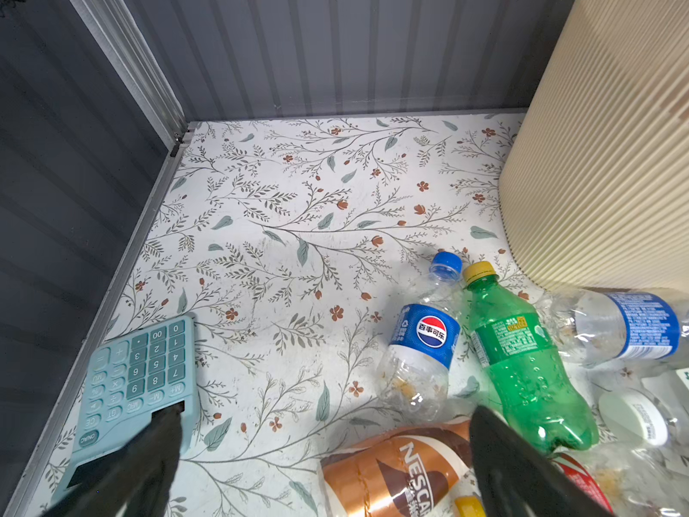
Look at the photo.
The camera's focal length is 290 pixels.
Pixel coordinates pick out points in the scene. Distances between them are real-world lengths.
Can you estimate how far the spot at <599, 280> is from the spot at <5, 129>? Round it. Tell me briefly.

Best guess: 63cm.

Out of the spot at <336, 131> and the spot at <599, 280>, which one is the farther away? Tell me briefly.

The spot at <336, 131>.

If you stretched a string from the spot at <268, 180> straight to the spot at <336, 131>, how long would it be? Round it. Tell me briefly.

They're about 14cm apart.

